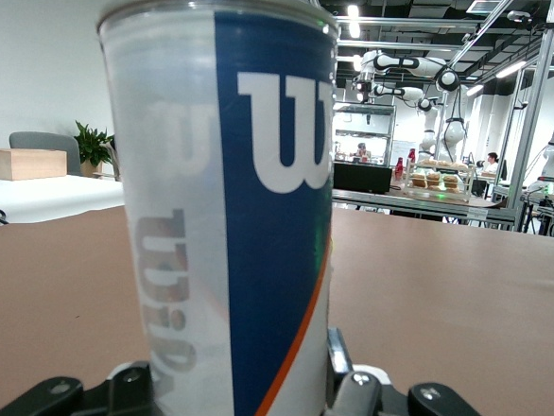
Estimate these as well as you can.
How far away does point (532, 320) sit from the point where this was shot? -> 43.3cm.
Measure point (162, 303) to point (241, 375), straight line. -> 2.7cm.
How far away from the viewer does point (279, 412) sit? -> 9.7cm.
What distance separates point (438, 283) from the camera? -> 54.0cm.
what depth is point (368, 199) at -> 171.4cm.
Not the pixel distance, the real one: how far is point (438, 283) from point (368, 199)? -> 119.8cm.
